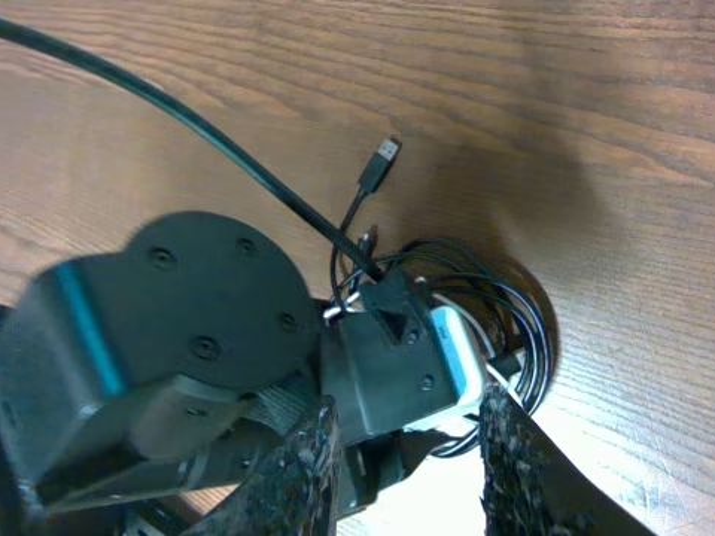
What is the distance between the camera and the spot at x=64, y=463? Approx. 12.7cm.
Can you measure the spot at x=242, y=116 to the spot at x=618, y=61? Approx. 29.8cm.
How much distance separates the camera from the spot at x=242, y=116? Approx. 42.7cm.
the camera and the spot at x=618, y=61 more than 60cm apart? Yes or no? No.
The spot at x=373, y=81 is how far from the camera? Approx. 35.9cm.
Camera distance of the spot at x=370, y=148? Approx. 36.2cm.
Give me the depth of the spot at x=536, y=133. Approx. 29.8cm.
